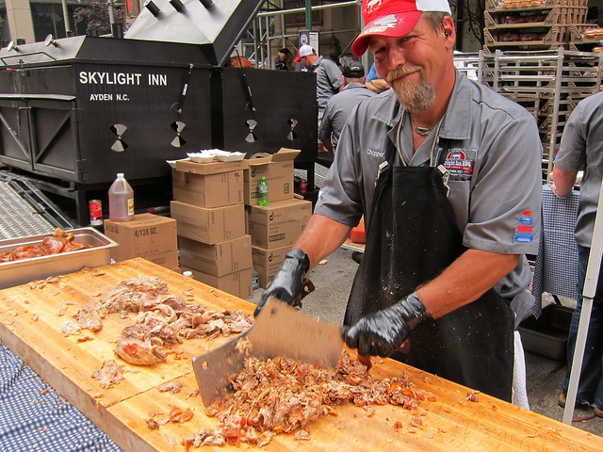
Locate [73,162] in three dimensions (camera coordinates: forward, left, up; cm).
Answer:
(489, 207, 58)

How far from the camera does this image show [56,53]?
4926 mm

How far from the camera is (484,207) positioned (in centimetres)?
204

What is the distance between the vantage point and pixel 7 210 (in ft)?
15.1

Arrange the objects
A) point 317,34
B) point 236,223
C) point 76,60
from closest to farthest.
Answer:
point 76,60, point 236,223, point 317,34

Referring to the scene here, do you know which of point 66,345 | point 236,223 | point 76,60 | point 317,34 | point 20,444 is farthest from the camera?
point 317,34

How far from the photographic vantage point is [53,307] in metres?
2.66

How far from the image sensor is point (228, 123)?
5.92 m

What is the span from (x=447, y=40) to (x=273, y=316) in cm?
127

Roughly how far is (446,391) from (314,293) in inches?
159

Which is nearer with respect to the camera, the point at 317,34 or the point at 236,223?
the point at 236,223

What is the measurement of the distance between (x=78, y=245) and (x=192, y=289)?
0.93 m

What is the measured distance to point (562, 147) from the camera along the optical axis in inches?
151

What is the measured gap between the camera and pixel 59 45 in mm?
4930

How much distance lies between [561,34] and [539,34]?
0.35m

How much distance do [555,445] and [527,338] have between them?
3157 mm

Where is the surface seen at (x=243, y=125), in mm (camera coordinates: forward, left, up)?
(6094, 655, 1135)

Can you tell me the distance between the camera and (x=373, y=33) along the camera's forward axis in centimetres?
201

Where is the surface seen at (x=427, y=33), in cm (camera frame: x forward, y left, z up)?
(203, -47, 73)

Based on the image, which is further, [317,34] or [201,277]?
[317,34]

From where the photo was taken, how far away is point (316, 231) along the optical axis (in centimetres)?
250

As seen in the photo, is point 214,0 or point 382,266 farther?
point 214,0

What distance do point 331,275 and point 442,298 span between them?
4.61 m
